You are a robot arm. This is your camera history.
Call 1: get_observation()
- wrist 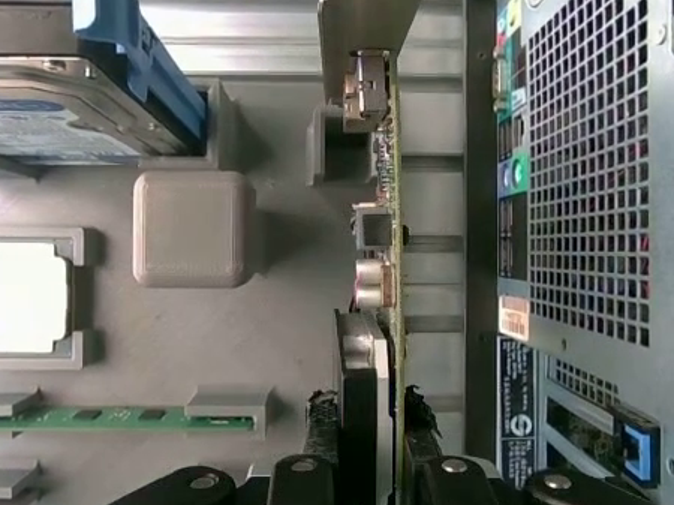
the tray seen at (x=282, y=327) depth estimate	28.7 centimetres
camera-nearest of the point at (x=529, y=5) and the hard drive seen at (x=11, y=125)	the hard drive seen at (x=11, y=125)
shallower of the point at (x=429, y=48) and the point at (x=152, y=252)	the point at (x=152, y=252)
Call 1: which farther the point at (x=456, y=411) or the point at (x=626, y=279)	the point at (x=456, y=411)
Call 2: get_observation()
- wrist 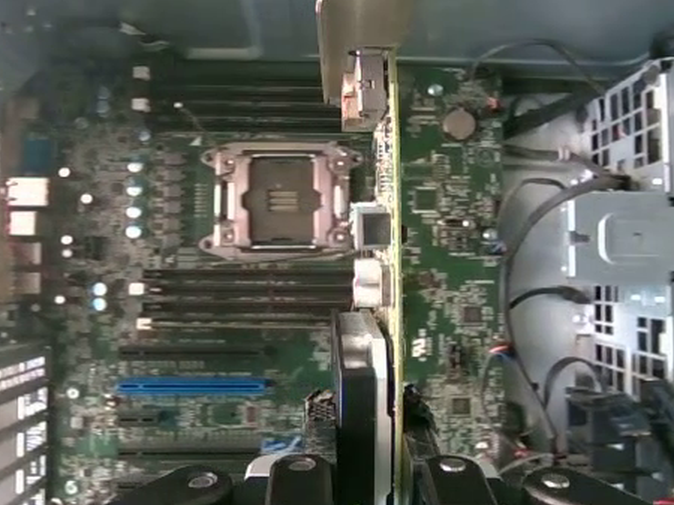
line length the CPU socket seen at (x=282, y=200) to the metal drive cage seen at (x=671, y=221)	22.2 centimetres
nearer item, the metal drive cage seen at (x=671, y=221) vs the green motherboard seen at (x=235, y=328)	the metal drive cage
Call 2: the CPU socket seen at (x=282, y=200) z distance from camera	37.5 centimetres
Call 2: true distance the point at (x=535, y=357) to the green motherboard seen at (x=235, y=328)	19.8 centimetres
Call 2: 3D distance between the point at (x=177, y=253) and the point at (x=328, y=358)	11.6 centimetres
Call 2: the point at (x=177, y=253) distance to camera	37.4 centimetres
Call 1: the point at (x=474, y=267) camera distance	27.9 centimetres
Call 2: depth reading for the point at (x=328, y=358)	37.5 centimetres
